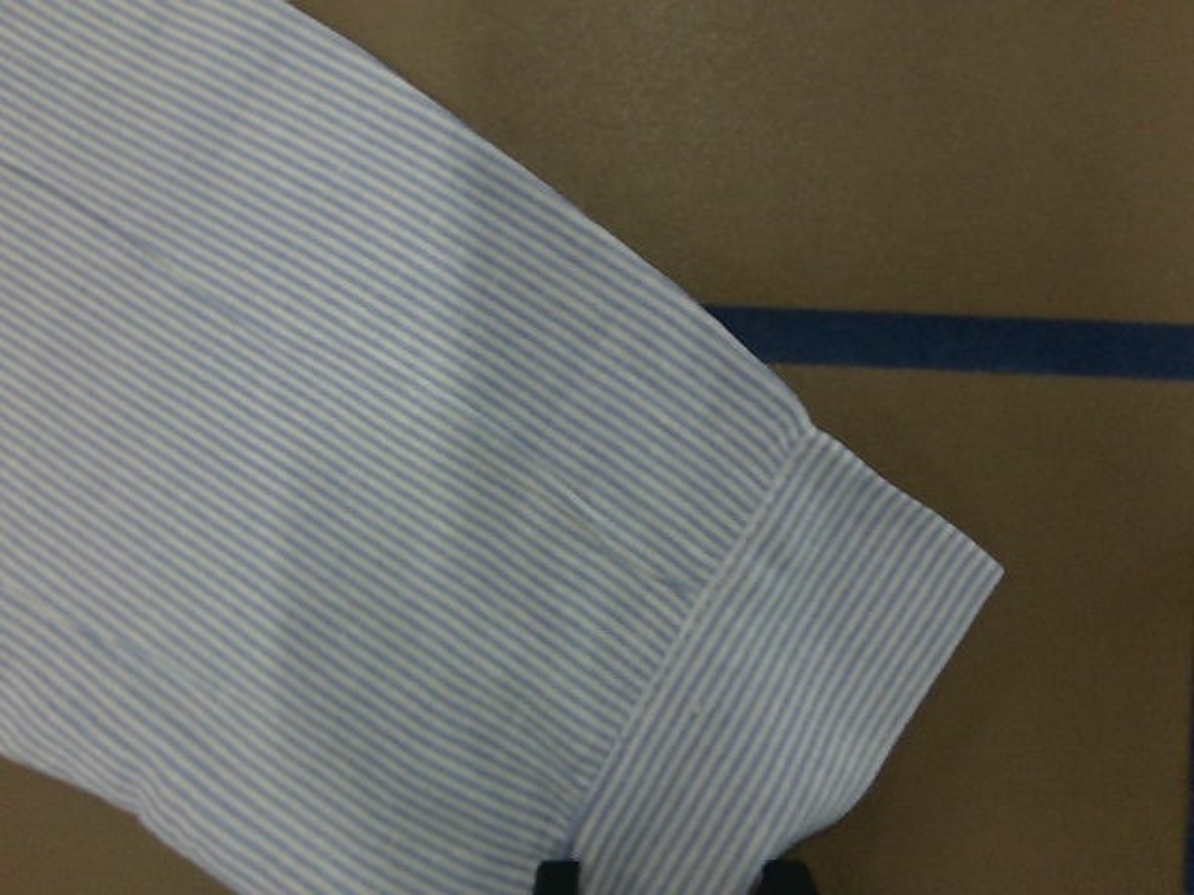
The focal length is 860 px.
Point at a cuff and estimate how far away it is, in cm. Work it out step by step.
Location: (818, 634)
Edges: (674, 643), (875, 769)
Span in pixels = √((875 − 674)² + (769 − 643)²) = 237 px
Physical span ≈ 4.0 cm
Depth = focal length × physical span ÷ span in pixels = 860 × 4.0 ÷ 237 = 14.5 cm
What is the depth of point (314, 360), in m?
0.156
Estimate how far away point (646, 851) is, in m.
0.142
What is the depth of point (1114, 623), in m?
0.153
